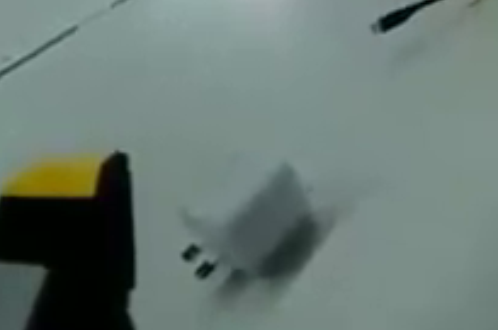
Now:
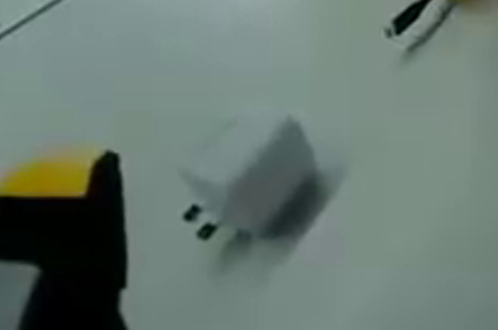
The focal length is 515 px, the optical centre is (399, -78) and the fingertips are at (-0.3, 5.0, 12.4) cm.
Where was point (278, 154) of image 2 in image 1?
[273, 197]
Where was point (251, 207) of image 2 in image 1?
[247, 247]
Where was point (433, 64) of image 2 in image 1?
[435, 85]
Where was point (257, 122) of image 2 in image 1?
[257, 162]
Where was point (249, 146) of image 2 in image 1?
[246, 188]
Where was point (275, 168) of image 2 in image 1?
[270, 211]
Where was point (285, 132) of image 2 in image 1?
[280, 177]
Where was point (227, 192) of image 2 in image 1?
[224, 233]
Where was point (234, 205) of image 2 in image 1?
[231, 245]
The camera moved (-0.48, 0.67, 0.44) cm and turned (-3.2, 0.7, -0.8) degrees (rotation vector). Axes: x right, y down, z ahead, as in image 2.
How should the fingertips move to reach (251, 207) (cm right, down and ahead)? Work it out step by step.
Same point in image 1: (247, 247)
Lens distortion: significant, but it mostly cancels in the depth
Corrected for the turn = (247, 247) rotated by (3.2, -0.7, 0.8) degrees = (241, 207)
Shift in x = 241 − 251 = -10 px
Pixels from centre = 241 − 399 = -158 px
Depth = (focal length × move right − pixels from centre × move ahead) / shift = (515 × (-0.48) − (-158) × 0.44) / (-10) = (-247.2 − (-69.52)) / (-10) = -177.68 / (-10) = 17.8 cm
Right of the camera ≈ -6.0 cm
Down from the camera ≈ 11.5 cm
Offset = (right, down, depth) − fingertips = (-6.0, 11.5, 17.8) − (-0.3, 5.0, 12.4) = (-5.7, 6.5, 5.4) cm
Between the fingers? no
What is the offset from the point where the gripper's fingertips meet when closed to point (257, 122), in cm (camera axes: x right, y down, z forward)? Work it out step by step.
Same point in image 1: (257, 162)
Lens distortion: too large to triangulate
Depth ≈ 20.0 cm
Right of the camera ≈ -6.0 cm
Down from the camera ≈ 8.5 cm
Offset = (right, down, depth) − fingertips = (-6.0, 8.5, 20.0) − (-0.3, 5.0, 12.4) = (-5.7, 3.5, 7.6) cm
Between the fingers? no
